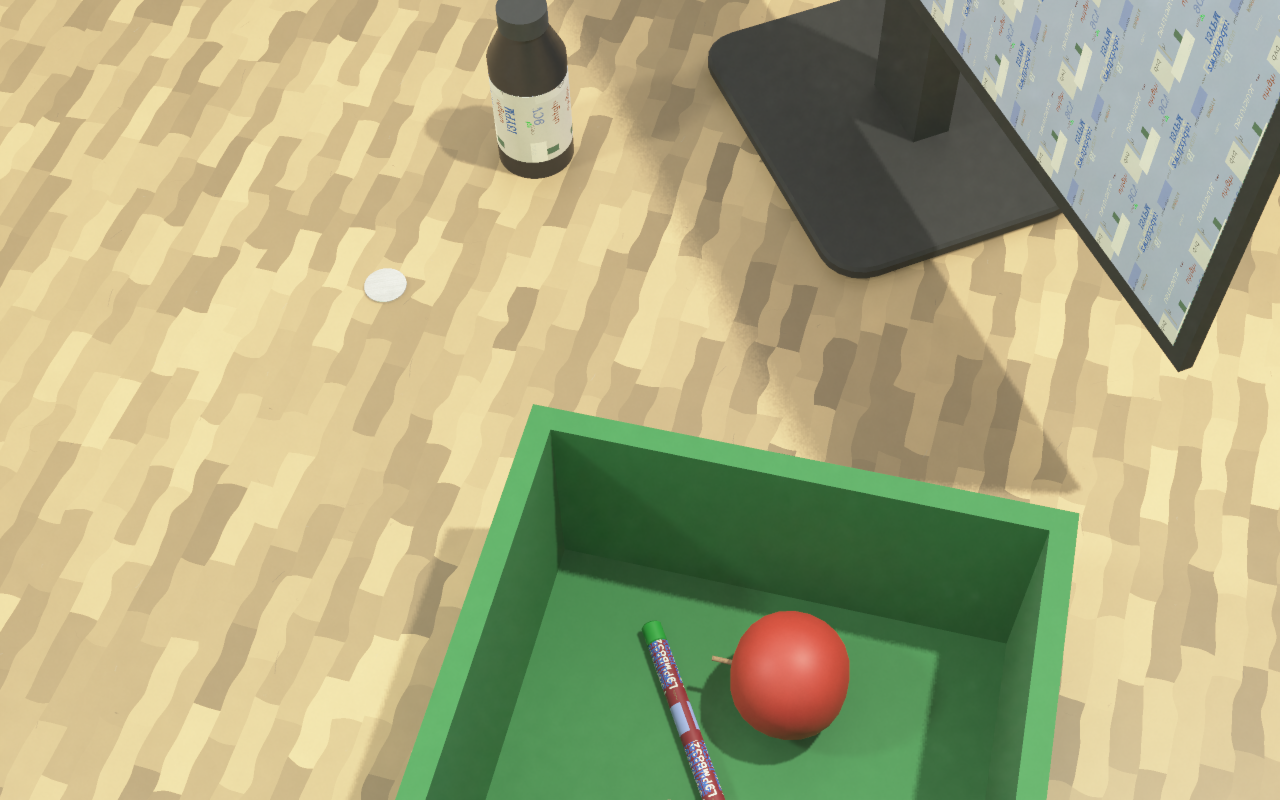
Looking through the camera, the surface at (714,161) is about 102.3 cm away.
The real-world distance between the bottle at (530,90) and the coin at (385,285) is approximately 14.5 cm.
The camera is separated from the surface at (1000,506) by 73.9 cm.
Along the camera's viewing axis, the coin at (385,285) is 96.9 cm out.
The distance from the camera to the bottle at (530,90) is 95.4 cm.
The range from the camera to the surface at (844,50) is 106.3 cm.
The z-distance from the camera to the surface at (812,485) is 75.0 cm.
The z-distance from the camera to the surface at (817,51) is 106.3 cm.
